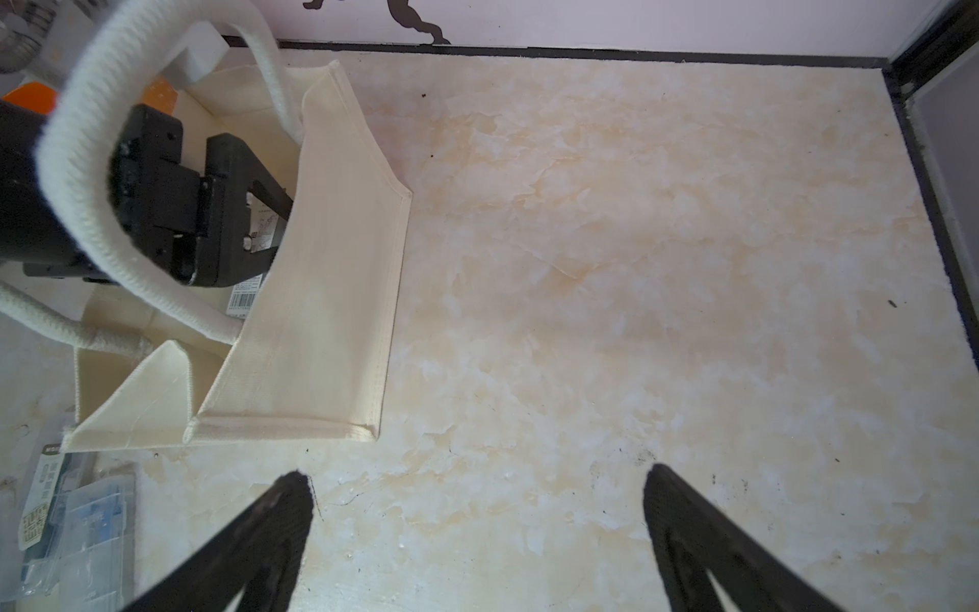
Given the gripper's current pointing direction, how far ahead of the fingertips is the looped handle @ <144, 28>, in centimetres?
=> Approx. 4.9 cm.
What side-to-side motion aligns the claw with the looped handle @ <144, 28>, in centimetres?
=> 9.1 cm to the left, approximately.
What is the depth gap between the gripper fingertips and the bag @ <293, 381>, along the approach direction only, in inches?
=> Around 4.3 in forward.
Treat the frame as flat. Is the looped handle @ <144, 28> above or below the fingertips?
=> The looped handle @ <144, 28> appears above the fingertips in the frame.
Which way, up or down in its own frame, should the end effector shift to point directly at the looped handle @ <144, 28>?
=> Go up.
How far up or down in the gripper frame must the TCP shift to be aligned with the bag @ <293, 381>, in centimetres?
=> Move the gripper 5.3 cm down.
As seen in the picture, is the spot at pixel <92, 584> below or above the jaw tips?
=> In the picture, the spot at pixel <92, 584> is below the jaw tips.
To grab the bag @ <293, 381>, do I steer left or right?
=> Confirmed: left.
